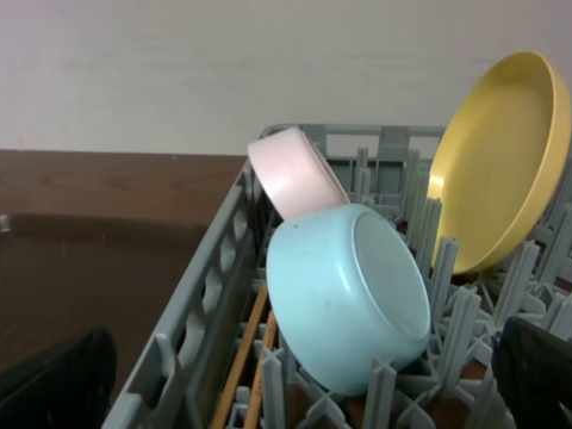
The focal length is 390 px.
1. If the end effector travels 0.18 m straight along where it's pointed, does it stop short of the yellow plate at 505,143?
Yes.
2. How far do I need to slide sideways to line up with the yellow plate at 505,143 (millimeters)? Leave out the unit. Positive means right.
+168
